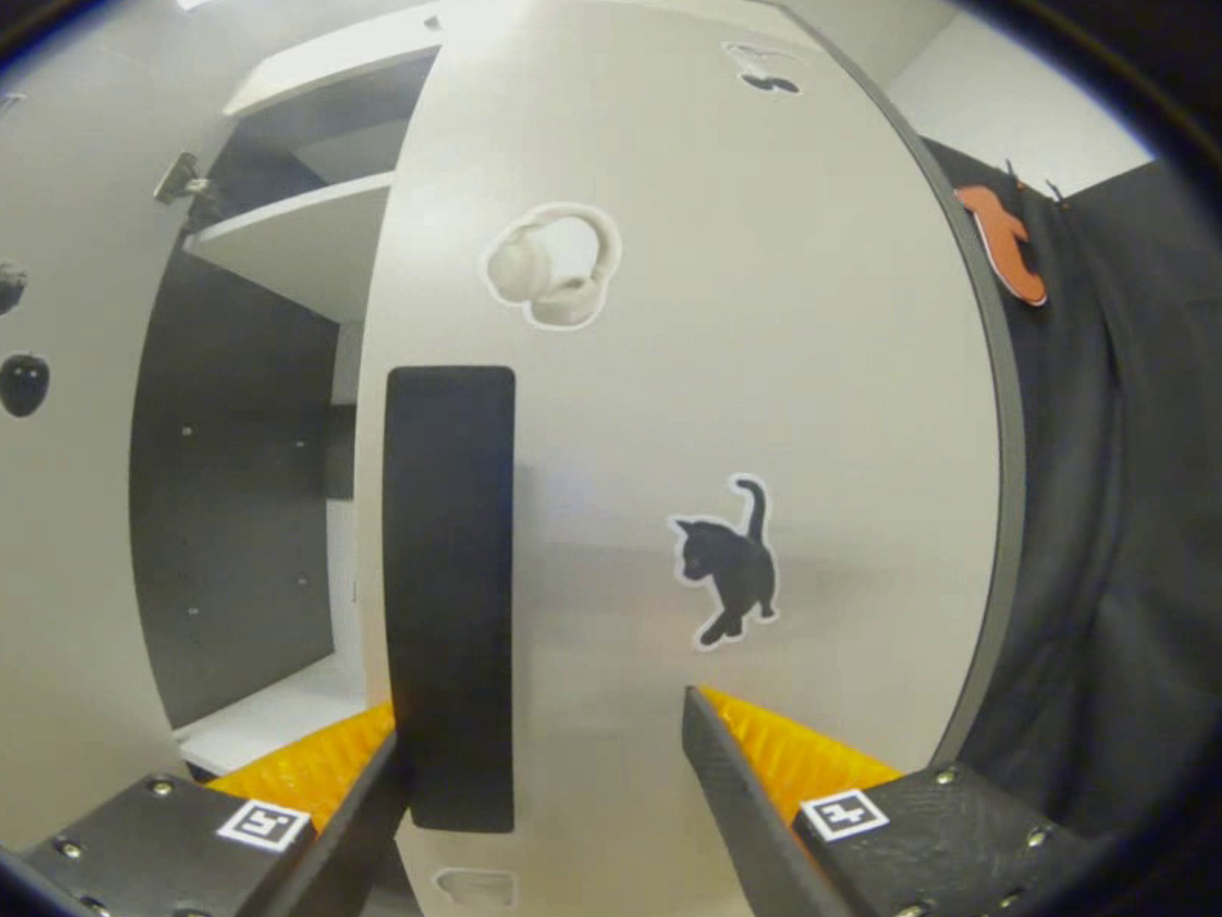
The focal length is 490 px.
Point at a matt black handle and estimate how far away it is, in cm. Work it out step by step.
Location: (447, 404)
Edges: (384, 599), (510, 599)
Apparent size = 510 - 384 = 126 px
True size ≈ 3.2 cm
Depth = focal length × true size / apparent size = 490 × 3.2 / 126 = 12.4 cm
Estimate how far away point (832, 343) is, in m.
0.150
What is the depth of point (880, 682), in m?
0.148
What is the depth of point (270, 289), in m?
0.389
